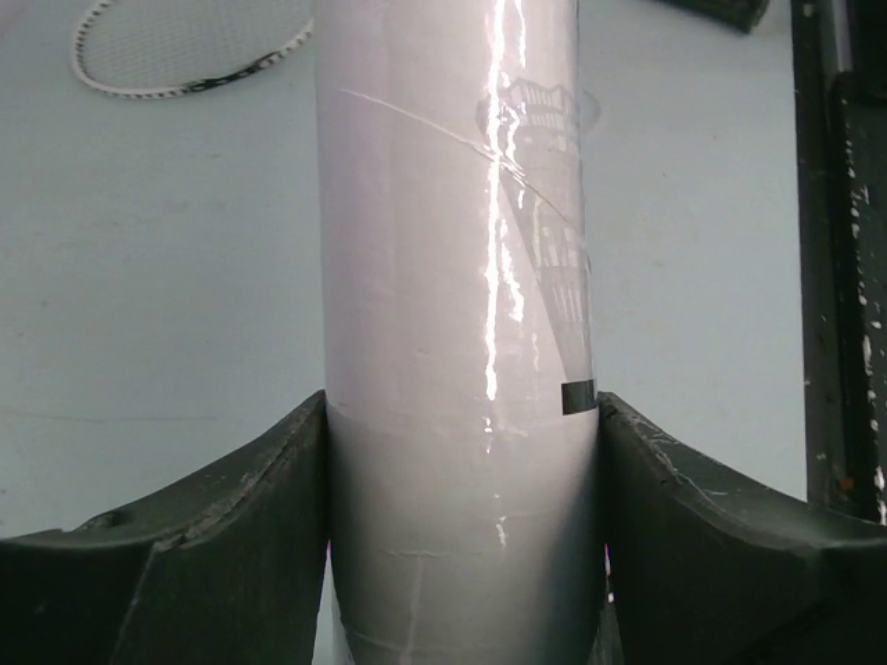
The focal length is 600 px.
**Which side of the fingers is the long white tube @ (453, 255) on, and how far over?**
0.1 in to the left

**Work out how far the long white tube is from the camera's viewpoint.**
4.2 in

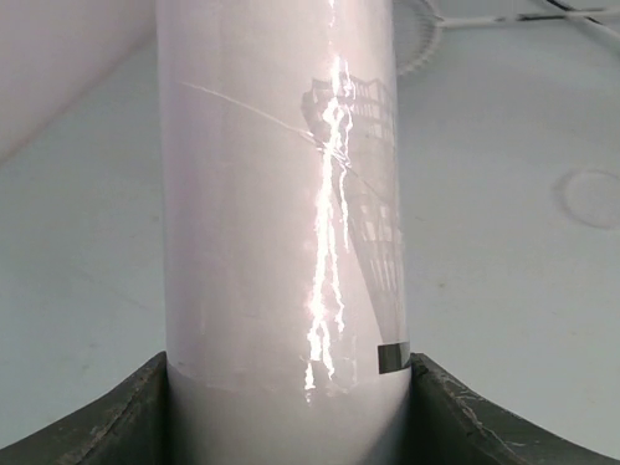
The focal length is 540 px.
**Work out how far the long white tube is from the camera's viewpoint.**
4.2 in

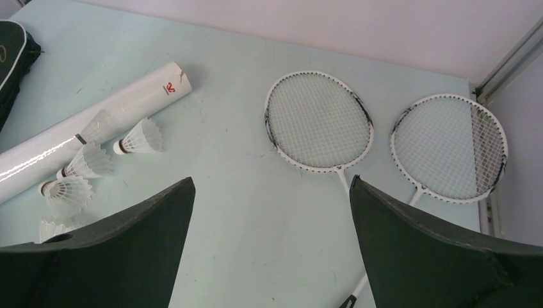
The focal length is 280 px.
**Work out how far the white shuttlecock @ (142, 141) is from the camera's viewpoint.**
18.0 in

